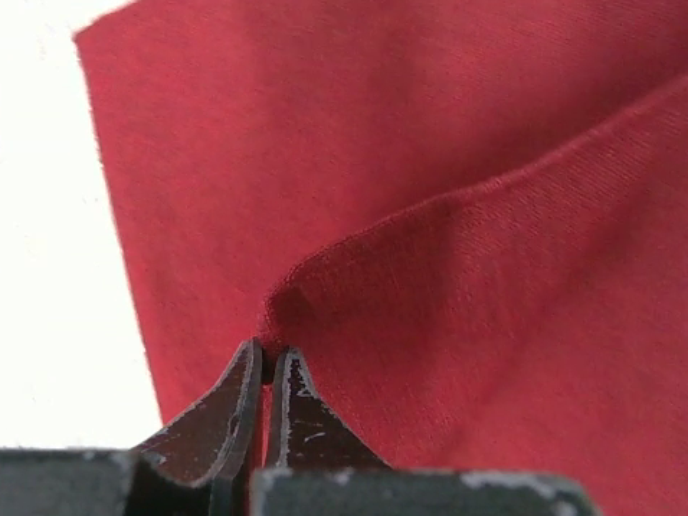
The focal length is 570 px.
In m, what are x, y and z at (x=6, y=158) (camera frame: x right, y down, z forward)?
(-0.171, -0.051, 0.275)

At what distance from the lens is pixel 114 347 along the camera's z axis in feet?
0.861

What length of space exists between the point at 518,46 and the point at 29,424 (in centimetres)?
29.2

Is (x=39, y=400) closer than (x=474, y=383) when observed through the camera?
No

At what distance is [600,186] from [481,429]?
0.087 m

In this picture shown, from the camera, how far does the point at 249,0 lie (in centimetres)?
21.3

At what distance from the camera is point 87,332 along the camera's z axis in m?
0.268

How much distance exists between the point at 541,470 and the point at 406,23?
16.1cm

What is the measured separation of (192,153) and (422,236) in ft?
0.387

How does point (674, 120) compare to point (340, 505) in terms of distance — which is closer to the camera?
point (340, 505)

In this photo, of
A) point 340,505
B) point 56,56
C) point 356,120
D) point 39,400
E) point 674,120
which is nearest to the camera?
point 340,505

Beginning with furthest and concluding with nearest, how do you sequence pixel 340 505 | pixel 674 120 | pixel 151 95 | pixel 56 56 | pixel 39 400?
pixel 39 400, pixel 56 56, pixel 151 95, pixel 674 120, pixel 340 505

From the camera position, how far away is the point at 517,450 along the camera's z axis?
0.642 feet

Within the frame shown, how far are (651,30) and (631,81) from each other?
0.57 inches

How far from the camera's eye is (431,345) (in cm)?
17.5

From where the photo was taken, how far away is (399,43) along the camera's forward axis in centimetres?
20.1

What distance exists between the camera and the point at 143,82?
0.235 m

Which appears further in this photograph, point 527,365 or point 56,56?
point 56,56

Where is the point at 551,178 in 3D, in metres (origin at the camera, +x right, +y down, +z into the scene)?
(0.062, -0.023, 0.176)

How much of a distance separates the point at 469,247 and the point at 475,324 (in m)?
0.026

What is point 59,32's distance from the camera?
258 mm

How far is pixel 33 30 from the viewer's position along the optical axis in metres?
0.263

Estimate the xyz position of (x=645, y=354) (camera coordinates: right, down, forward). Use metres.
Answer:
(0.097, 0.031, 0.186)
